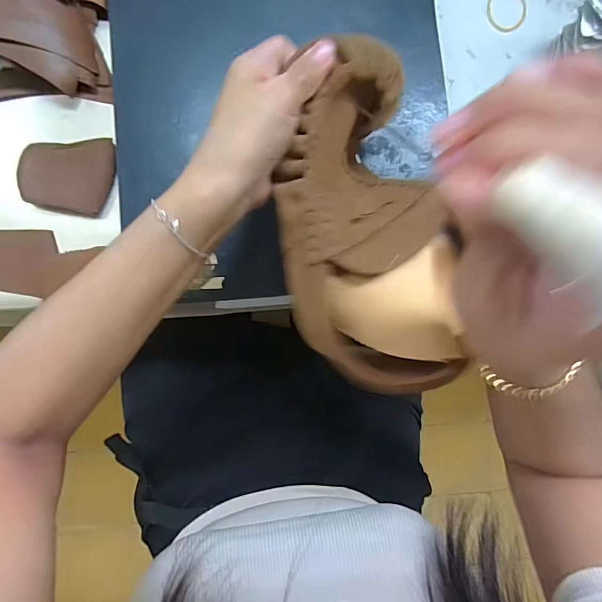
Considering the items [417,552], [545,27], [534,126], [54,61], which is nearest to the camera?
[534,126]

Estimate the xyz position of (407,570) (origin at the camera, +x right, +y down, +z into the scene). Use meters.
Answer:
(0.060, 0.151, 0.232)

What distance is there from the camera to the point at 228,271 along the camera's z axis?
0.358 meters

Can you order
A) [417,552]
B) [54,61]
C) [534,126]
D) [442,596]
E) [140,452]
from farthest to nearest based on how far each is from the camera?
[140,452], [54,61], [417,552], [442,596], [534,126]

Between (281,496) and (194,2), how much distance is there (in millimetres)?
470

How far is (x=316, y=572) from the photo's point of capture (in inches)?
9.24

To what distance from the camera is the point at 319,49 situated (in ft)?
0.804

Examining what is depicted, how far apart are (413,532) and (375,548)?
2.6 cm

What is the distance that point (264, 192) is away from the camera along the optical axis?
0.256 meters

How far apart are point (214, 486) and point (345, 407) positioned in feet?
0.502

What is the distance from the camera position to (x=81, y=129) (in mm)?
370

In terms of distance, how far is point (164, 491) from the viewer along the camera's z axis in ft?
1.395

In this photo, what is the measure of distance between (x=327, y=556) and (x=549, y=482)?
6.14 inches

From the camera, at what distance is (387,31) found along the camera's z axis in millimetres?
363

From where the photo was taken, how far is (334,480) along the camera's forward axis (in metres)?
0.394

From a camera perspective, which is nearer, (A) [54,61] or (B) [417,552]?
(B) [417,552]

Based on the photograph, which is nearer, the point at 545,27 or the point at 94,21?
the point at 94,21

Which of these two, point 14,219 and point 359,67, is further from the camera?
point 14,219

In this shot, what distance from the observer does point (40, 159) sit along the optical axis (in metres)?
0.360

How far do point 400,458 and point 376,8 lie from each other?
48.6cm

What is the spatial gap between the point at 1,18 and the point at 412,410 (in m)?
0.597

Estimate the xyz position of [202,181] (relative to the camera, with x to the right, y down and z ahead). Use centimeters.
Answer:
(-5.4, -6.6, 21.9)

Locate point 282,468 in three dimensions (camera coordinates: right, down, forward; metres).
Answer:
(-0.018, 0.163, 0.396)
